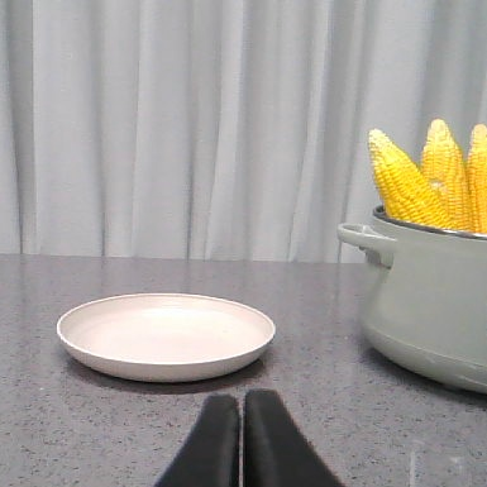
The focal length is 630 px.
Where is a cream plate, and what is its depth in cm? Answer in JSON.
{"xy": [142, 335], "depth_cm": 60.3}
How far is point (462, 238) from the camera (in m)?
0.48
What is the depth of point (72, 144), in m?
0.92
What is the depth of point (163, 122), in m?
0.93
